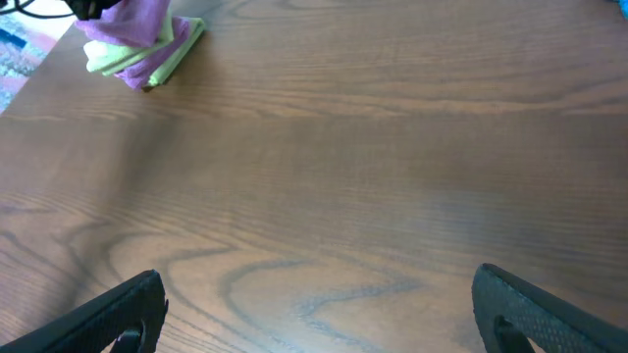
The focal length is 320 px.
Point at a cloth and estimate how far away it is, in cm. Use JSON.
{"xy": [128, 25], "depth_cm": 49.3}
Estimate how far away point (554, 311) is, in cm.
6.5
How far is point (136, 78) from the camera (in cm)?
54.4
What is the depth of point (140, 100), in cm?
57.0
